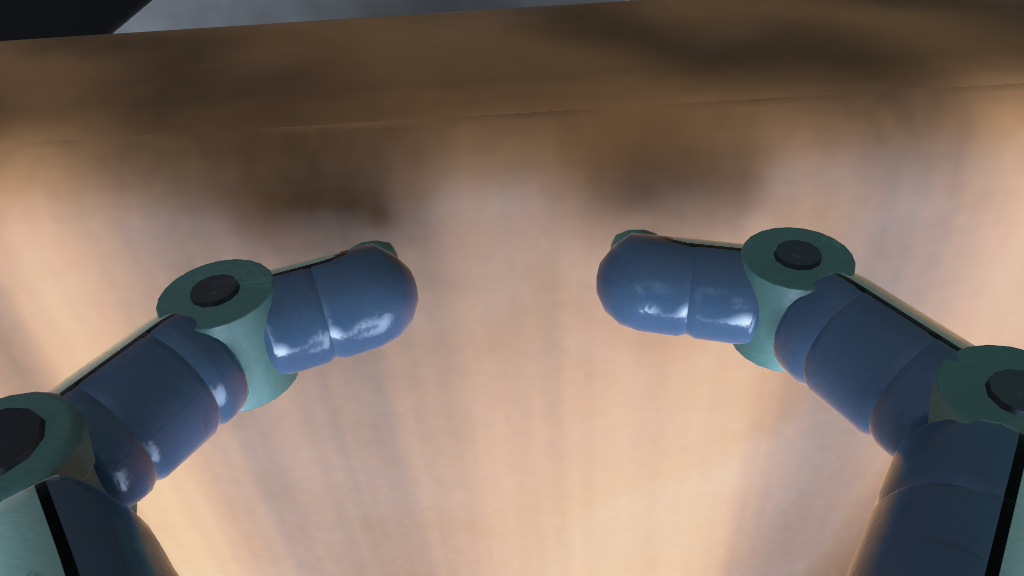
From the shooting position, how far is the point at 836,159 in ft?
0.283

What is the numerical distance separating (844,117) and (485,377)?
0.057 metres

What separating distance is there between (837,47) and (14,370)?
0.119 m

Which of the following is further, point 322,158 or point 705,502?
point 705,502

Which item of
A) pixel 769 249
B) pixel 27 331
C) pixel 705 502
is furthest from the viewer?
pixel 705 502

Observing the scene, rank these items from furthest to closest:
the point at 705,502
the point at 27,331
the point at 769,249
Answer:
the point at 705,502
the point at 27,331
the point at 769,249

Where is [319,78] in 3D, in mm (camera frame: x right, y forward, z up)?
(-25, 96, 27)

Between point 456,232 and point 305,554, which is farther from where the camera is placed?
point 305,554

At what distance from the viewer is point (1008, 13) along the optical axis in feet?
0.322

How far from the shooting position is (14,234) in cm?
9.2

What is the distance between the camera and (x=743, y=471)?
0.119 metres

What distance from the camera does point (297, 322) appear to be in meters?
0.074

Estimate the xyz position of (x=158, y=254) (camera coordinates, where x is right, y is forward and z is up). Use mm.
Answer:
(-44, 93, 4)

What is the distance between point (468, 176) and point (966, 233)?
0.061 meters

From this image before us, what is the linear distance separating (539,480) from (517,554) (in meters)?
0.021

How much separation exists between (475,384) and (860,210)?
2.17 inches

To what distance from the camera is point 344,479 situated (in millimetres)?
121

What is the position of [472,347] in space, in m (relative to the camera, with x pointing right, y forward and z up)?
(-0.005, 0.103, -0.008)

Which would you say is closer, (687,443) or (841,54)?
(841,54)

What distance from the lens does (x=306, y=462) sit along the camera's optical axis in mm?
118

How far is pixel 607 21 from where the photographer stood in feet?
0.346

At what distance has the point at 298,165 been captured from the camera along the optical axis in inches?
3.48
